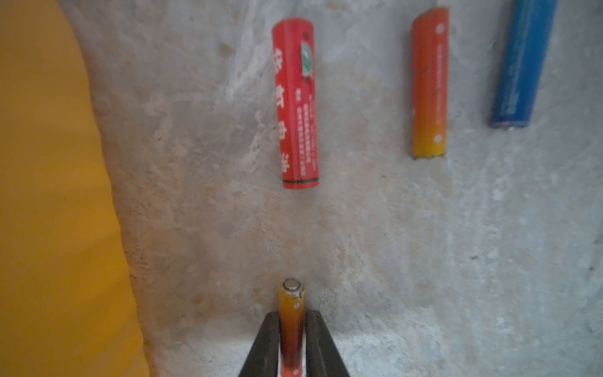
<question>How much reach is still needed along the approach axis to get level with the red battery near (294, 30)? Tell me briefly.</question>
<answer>17 mm forward.</answer>
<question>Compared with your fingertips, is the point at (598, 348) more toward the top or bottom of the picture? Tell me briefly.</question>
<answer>The point at (598, 348) is nearer the bottom of the picture than the fingertips.</answer>
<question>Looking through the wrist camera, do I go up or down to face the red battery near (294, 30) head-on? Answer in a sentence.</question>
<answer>Shift up, then it points at the red battery near (294, 30).</answer>
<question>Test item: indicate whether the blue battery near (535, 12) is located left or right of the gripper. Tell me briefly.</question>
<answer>Right, that's it.</answer>
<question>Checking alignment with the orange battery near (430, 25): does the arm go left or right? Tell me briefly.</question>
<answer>The orange battery near (430, 25)? right.</answer>
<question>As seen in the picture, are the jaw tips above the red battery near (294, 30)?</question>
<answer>No.</answer>
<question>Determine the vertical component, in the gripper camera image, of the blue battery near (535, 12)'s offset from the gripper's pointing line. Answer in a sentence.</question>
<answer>Nudge it 108 mm up.</answer>
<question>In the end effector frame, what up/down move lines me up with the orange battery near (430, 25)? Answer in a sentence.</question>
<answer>You need 104 mm up.</answer>
